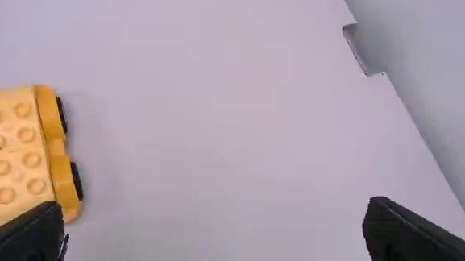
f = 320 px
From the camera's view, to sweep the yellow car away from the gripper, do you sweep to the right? no
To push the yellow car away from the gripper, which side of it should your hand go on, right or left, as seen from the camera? right
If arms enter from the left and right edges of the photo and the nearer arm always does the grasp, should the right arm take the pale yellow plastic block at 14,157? no
